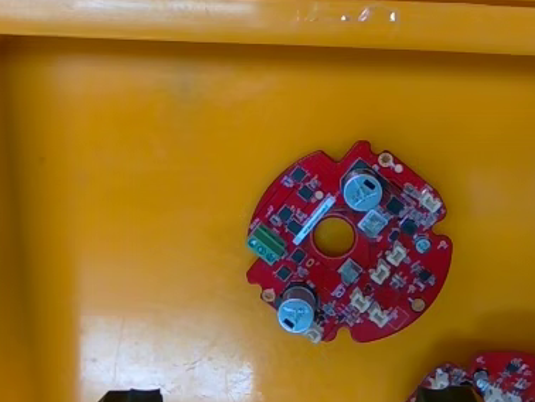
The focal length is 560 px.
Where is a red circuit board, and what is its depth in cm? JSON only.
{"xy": [406, 211], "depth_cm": 24.8}
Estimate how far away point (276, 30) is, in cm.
17.5
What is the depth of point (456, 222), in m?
0.261
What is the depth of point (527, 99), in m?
0.248
